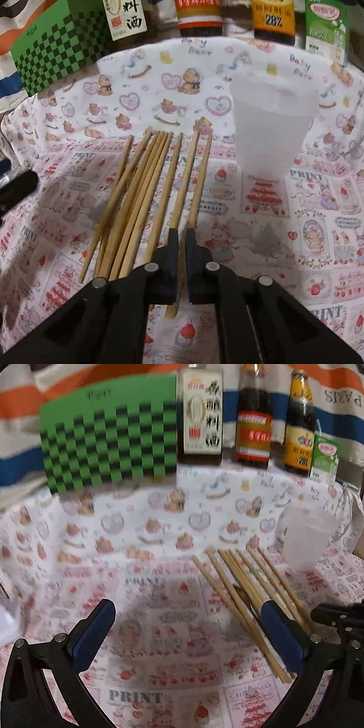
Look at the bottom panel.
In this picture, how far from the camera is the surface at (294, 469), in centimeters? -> around 25.7 cm
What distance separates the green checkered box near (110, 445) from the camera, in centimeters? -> around 16.1 cm
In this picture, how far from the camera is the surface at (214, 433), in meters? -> around 0.215 m
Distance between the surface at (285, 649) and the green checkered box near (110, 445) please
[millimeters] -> around 237 mm
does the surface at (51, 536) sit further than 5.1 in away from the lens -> yes
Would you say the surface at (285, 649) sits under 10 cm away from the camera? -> yes
